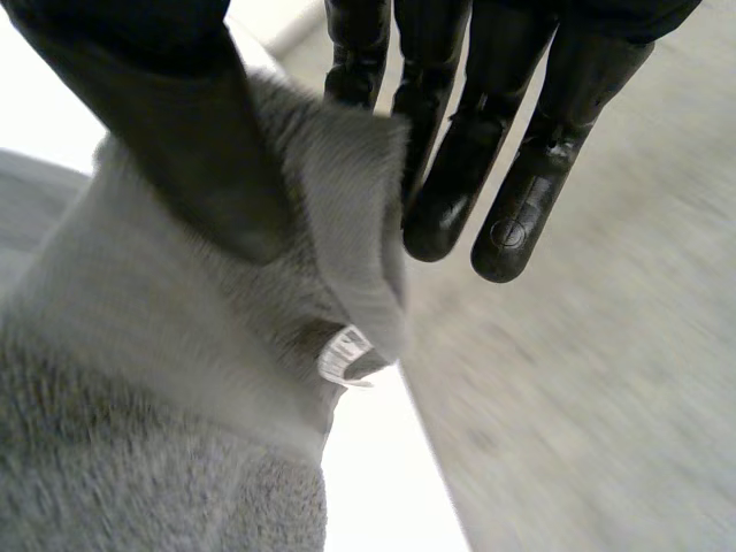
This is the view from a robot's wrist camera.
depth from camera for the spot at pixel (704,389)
47.5cm
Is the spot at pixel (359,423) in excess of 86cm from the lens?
Nope
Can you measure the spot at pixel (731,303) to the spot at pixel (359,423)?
41.7cm
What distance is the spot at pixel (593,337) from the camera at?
53.5cm
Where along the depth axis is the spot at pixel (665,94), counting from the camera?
54.1cm
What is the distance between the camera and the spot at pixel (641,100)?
55.4cm
